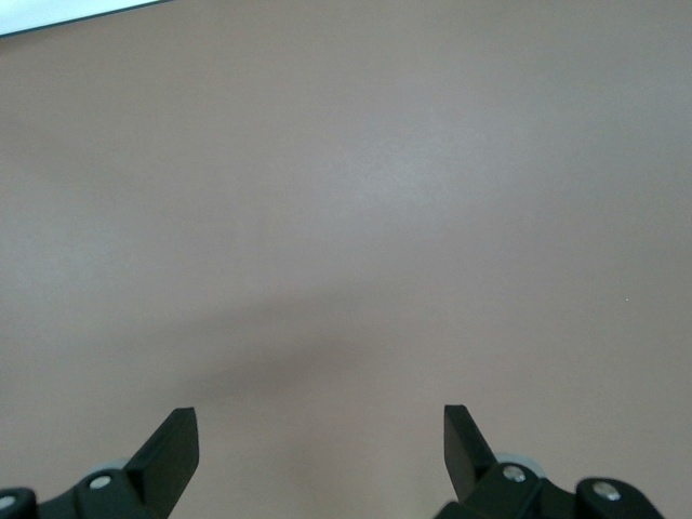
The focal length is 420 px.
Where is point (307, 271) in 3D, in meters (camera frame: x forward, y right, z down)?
(0.646, -0.063, 0.016)

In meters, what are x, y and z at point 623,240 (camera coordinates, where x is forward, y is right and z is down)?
(0.631, 0.418, -0.031)

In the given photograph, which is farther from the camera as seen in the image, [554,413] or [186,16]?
[554,413]

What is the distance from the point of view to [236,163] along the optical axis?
0.633 metres

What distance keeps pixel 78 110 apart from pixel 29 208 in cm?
17.0

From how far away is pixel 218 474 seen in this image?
67.4 centimetres

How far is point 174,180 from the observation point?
2.089ft

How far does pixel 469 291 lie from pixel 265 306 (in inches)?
12.46

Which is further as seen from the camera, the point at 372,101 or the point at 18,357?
the point at 18,357

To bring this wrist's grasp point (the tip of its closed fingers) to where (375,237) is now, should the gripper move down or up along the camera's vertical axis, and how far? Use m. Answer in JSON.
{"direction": "up", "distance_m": 0.096}

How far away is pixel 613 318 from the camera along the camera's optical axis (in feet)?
2.106

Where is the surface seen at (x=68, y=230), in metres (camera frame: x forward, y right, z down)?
(0.647, -0.437, -0.047)

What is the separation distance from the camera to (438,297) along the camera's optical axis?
0.644m

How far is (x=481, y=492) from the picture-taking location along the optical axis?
10.1cm

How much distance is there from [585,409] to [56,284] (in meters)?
0.857

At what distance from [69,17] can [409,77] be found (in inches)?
20.12

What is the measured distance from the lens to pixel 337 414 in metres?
0.662

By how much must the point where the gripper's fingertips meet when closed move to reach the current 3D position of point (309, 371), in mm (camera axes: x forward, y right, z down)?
(494, -50, 113)

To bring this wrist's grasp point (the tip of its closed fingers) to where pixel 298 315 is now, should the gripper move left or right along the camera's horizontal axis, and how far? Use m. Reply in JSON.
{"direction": "left", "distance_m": 0.066}

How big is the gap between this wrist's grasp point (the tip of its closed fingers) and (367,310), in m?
0.487

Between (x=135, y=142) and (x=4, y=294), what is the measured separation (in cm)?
32.3

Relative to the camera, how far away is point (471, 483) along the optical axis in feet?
0.385

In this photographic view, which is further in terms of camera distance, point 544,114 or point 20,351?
point 20,351

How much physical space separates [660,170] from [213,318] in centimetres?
71.6

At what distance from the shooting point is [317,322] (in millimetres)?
652
